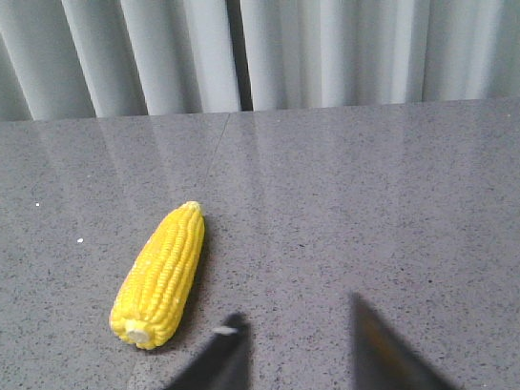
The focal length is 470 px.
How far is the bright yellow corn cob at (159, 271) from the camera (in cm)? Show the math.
True size ≈ 4.8 cm
Opposite edges: (135, 262), (191, 284)
Size in the image = sqrt((191 - 135)^2 + (284 - 262)^2) = 60 px
Distance from the camera = focal length * true size / size in the image = 470 * 4.8 / 60 = 37.6 cm
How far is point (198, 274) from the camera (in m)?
0.435
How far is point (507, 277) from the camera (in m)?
0.406
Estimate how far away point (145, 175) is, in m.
0.600
